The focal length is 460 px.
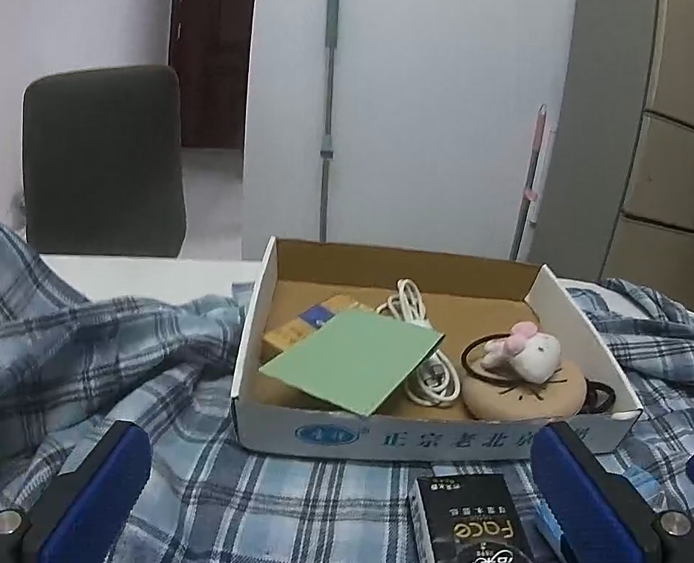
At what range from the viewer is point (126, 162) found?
0.880 m

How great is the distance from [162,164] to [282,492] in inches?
35.87

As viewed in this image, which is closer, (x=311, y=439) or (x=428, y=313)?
(x=311, y=439)

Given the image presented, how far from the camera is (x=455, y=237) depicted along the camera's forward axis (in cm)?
147.7

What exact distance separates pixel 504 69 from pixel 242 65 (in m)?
2.847

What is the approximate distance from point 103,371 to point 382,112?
48.32 inches

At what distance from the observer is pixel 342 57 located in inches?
47.86

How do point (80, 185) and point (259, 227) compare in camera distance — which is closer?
point (80, 185)

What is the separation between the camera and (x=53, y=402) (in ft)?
0.668

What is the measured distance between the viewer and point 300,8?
1145 millimetres

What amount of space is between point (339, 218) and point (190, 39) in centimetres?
299.2

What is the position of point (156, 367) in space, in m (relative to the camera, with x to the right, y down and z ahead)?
(-0.109, 0.049, 0.243)

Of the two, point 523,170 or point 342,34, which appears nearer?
point 342,34

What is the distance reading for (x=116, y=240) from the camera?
96.9 cm

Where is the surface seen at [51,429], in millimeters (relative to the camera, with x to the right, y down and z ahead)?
(-156, 77, 197)

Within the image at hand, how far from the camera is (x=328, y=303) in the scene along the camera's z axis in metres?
0.335

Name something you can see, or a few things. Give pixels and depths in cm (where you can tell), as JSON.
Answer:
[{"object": "black box", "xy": [473, 538], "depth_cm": 17.1}, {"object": "packet", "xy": [551, 523]}, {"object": "green card", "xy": [354, 360], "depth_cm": 25.5}]

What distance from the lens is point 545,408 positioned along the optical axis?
24.5 cm
